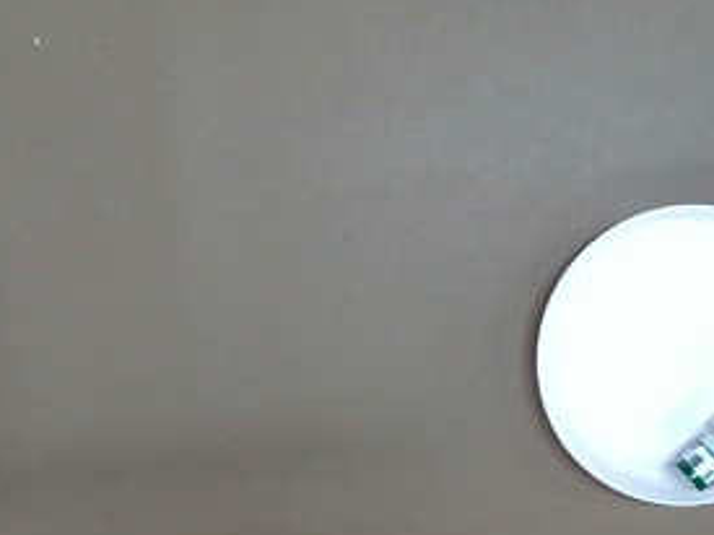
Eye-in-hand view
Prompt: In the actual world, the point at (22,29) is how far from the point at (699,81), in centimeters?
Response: 41.8 centimetres

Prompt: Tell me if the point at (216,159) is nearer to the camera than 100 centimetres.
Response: yep

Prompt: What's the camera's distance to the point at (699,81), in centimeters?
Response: 63.1 centimetres

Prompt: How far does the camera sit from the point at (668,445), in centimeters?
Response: 62.7 centimetres

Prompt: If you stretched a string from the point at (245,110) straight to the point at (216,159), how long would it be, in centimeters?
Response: 3.5 centimetres

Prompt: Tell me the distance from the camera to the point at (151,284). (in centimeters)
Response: 63.8 centimetres

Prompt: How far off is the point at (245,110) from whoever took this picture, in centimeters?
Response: 63.7 centimetres

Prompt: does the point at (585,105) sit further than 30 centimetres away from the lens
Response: yep

